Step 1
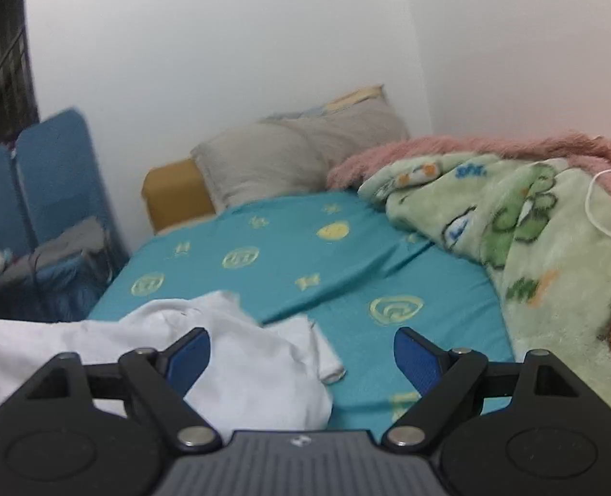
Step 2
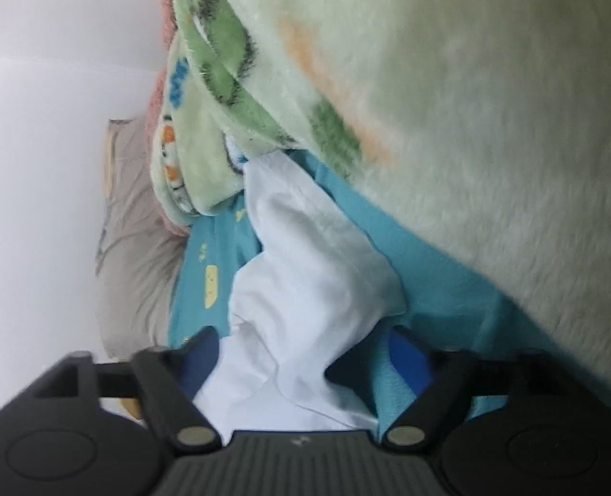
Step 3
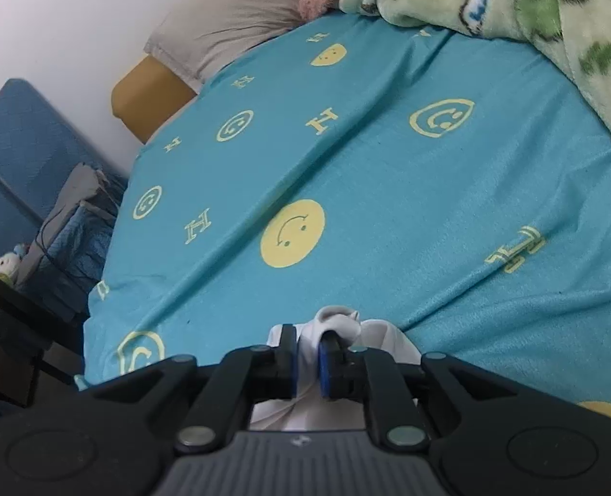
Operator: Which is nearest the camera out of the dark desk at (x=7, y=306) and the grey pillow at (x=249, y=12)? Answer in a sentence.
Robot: In this photo, of the dark desk at (x=7, y=306) and the grey pillow at (x=249, y=12), the one closer to the camera is the dark desk.
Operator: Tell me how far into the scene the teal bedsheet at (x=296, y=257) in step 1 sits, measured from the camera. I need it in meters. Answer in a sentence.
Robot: Along the camera's viewing axis, the teal bedsheet at (x=296, y=257) in step 1 is 0.661 m out.
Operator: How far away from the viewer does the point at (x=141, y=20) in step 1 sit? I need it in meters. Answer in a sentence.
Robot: The distance from the camera to the point at (x=141, y=20) in step 1 comes out to 1.028 m.
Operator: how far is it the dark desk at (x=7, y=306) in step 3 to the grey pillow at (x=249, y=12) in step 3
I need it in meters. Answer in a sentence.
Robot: The direct distance between the dark desk at (x=7, y=306) in step 3 and the grey pillow at (x=249, y=12) in step 3 works out to 0.925 m.
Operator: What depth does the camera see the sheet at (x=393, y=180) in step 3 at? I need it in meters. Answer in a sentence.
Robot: The sheet at (x=393, y=180) in step 3 lies at roughly 0.300 m from the camera.
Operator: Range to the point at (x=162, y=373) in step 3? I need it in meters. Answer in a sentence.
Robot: Relative to the camera, the point at (x=162, y=373) in step 3 sits at a depth of 0.081 m.
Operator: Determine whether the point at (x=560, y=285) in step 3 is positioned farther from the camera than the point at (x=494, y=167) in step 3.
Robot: Nope
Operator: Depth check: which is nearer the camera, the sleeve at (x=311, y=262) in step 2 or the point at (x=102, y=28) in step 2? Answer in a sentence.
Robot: Weighing the sleeve at (x=311, y=262) in step 2 against the point at (x=102, y=28) in step 2 for camera distance, the nearer is the sleeve at (x=311, y=262) in step 2.
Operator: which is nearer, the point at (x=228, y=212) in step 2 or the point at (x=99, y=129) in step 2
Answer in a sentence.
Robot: Between the point at (x=228, y=212) in step 2 and the point at (x=99, y=129) in step 2, the lens is nearest to the point at (x=228, y=212) in step 2.
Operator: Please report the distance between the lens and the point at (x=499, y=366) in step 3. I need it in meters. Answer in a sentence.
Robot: Along the camera's viewing axis, the point at (x=499, y=366) in step 3 is 0.161 m out.
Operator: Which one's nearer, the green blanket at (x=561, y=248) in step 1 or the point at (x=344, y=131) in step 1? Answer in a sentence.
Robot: Depth-wise, of the green blanket at (x=561, y=248) in step 1 and the point at (x=344, y=131) in step 1, the nearer is the green blanket at (x=561, y=248) in step 1.
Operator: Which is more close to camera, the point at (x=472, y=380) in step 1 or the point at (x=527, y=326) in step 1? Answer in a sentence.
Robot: Measured from the camera, the closer of the point at (x=472, y=380) in step 1 and the point at (x=527, y=326) in step 1 is the point at (x=472, y=380) in step 1.
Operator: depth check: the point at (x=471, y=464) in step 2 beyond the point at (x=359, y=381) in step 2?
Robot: Nope
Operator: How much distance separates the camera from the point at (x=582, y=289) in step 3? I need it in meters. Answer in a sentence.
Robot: The z-distance from the camera to the point at (x=582, y=289) in step 3 is 0.153 m.
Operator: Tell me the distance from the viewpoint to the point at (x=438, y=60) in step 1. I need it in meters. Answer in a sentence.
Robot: The depth of the point at (x=438, y=60) in step 1 is 1.086 m.
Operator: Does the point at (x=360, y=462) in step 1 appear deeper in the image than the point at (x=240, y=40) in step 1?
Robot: Nope
